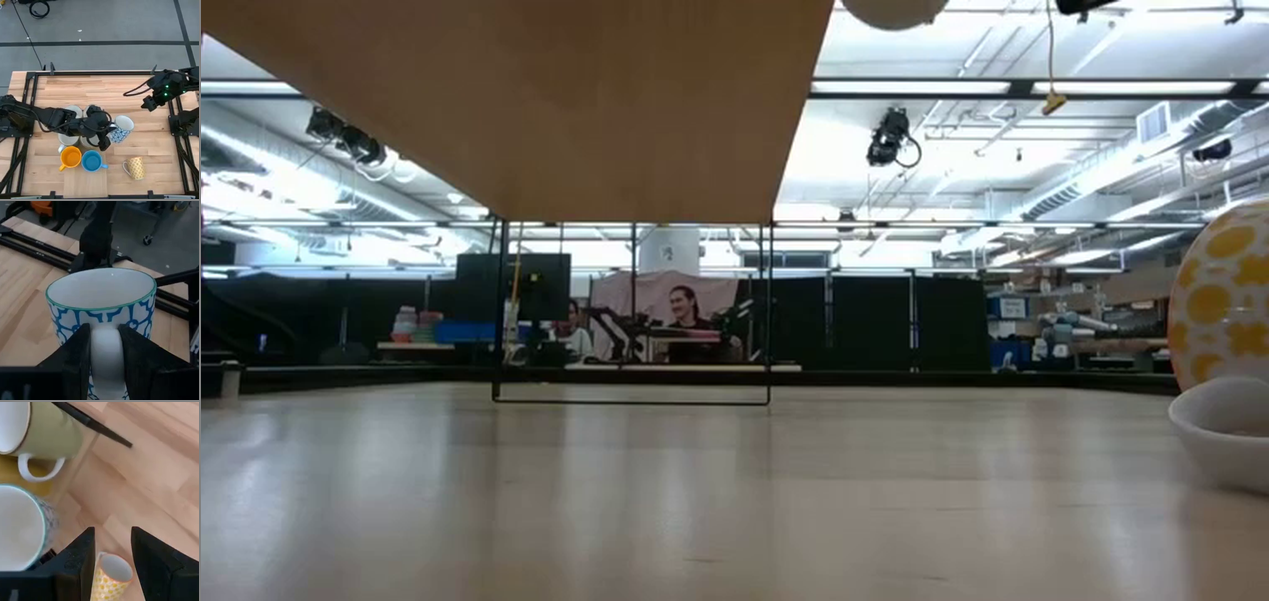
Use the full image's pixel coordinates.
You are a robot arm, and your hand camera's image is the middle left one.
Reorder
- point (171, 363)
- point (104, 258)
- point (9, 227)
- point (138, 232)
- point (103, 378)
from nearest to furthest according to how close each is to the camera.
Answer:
point (171, 363)
point (103, 378)
point (104, 258)
point (9, 227)
point (138, 232)

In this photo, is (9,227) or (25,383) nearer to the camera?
(25,383)

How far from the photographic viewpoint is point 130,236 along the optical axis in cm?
253.1

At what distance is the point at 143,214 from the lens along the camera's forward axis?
237.9cm

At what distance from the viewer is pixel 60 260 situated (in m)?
0.602

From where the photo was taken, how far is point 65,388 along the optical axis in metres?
0.037

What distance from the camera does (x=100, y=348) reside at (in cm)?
9.2

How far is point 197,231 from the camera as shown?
10.464 feet

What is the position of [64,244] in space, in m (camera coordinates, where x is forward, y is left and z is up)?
(0.697, 0.139, 0.220)

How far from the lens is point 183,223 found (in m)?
3.238

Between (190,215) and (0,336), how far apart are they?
4185 millimetres

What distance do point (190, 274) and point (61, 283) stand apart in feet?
1.452

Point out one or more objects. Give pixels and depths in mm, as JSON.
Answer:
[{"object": "blue-and-white patterned mug", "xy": [101, 309], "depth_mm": 101}]

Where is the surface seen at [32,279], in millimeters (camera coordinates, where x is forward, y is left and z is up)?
(523, 201, 63)

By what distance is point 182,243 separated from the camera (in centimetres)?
277.4

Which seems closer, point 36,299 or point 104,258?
point 36,299

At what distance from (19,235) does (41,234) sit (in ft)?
0.299

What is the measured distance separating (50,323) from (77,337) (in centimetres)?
38.1
